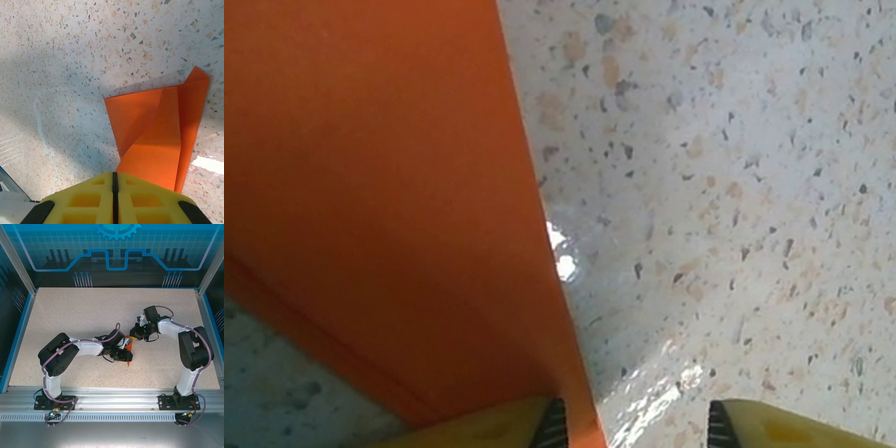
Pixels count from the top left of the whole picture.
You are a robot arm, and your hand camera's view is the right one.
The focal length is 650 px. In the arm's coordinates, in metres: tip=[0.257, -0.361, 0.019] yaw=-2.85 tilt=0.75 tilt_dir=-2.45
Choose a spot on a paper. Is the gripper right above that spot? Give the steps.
Paper: pixel (312, 93)
Spot straight below the gripper: (595, 401)
Error right in the picture ~ -0.036 m
Error up in the picture ~ 0.048 m
Picture right, in the arm's axes = (cos(yaw), sin(yaw)) = (cos(-2.85), sin(-2.85)) = (-0.958, -0.287)
Picture up, in the arm's axes = (-sin(yaw), cos(yaw)) = (0.287, -0.958)
Move = error right * picture right + error up * picture up = -0.036 * (-0.958, -0.287) + 0.048 * (0.287, -0.958) = (0.048, -0.036) m
Target = tip + move = (0.257, -0.361) + (0.048, -0.036) = (0.305, -0.397) m
Length of the move = sqrt(0.048**2 + (-0.036)**2) = 0.060 m
Lined up (within 0.02 m)? 0.060 >= 0.02, so no
